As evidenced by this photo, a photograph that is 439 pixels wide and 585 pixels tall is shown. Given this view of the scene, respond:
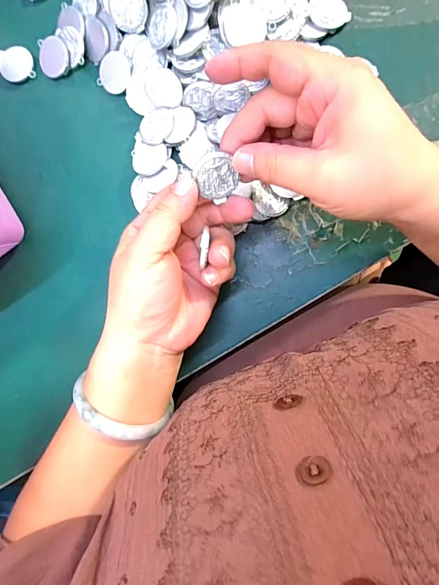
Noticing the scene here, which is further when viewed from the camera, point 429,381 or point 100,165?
point 100,165

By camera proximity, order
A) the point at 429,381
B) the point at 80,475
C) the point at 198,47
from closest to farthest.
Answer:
1. the point at 429,381
2. the point at 80,475
3. the point at 198,47

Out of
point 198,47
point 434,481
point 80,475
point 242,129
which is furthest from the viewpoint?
point 198,47

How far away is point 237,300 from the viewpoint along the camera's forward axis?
292 millimetres

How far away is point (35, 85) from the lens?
0.314m

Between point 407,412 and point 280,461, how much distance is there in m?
0.059

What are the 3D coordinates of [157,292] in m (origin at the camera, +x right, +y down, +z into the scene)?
(-0.035, 0.000, 0.210)

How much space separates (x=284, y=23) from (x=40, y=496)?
14.32 inches

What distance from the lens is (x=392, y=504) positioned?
13.8 centimetres

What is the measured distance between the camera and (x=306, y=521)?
14.1 centimetres

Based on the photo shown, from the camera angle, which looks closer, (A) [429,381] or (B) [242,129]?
(A) [429,381]

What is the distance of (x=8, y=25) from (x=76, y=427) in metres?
0.339

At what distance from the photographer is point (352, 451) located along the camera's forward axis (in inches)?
6.17

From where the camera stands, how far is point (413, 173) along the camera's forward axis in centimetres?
18.1

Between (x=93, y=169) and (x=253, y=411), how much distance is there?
0.233 metres

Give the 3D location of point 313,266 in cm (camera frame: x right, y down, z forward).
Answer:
(7.2, -2.0, 28.5)

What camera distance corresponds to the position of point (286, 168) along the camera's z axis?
0.195 metres

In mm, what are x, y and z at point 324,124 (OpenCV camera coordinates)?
(52, -84, 186)

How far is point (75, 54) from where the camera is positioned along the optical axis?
0.300 meters

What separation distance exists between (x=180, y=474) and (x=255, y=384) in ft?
0.209

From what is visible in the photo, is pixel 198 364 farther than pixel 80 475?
Yes

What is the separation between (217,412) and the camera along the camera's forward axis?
203 mm

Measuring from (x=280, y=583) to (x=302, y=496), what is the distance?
0.102ft
